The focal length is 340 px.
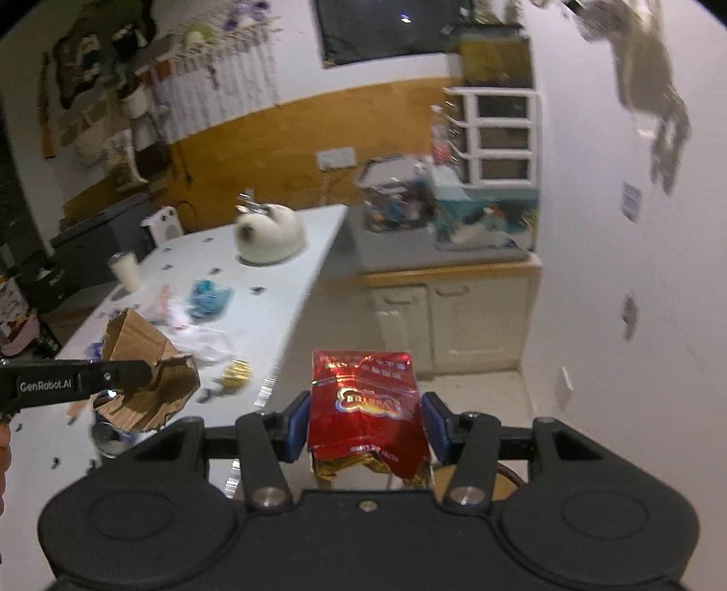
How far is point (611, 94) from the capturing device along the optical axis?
36.3 centimetres

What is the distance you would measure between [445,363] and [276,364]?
3.042 feet

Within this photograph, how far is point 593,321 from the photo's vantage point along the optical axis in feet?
1.99

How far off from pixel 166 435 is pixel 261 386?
0.35 metres

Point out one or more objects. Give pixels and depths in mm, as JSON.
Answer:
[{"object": "shiny red snack bag", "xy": [366, 405], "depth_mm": 119}, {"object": "paper cup", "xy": [127, 271], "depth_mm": 716}, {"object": "cream cat-shaped pot", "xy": [268, 239], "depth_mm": 657}, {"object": "gold wrapper", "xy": [234, 371], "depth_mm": 423}, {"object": "low cabinet", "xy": [455, 314], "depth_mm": 1110}]

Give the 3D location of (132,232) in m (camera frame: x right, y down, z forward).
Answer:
(-1.236, -0.431, 1.401)

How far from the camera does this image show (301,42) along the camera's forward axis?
106.6cm

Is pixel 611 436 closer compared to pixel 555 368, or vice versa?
pixel 611 436

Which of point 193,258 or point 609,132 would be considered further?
point 193,258

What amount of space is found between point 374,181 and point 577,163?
27.85 inches

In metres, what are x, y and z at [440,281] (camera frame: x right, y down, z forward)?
(0.215, -0.107, 1.027)

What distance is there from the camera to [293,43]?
1.07m

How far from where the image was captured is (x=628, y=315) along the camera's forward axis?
458mm

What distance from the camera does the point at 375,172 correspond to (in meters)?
1.18

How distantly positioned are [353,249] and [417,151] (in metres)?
0.72

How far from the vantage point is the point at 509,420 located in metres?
1.10

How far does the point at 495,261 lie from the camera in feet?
3.21

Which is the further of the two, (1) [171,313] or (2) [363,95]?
(2) [363,95]
